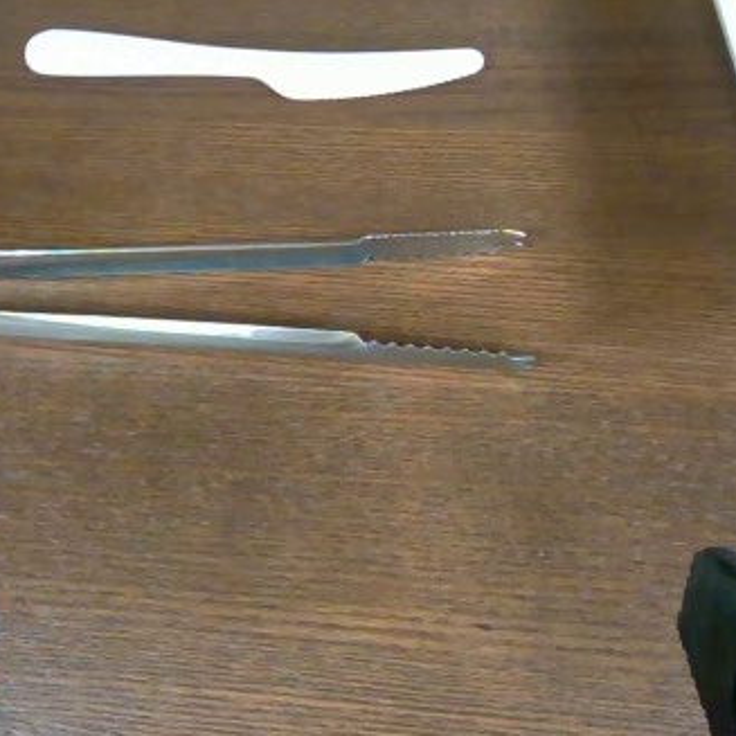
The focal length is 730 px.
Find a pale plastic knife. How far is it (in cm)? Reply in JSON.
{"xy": [73, 52], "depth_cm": 28.6}
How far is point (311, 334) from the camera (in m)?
0.219
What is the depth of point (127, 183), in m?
0.254
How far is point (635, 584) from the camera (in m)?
0.179
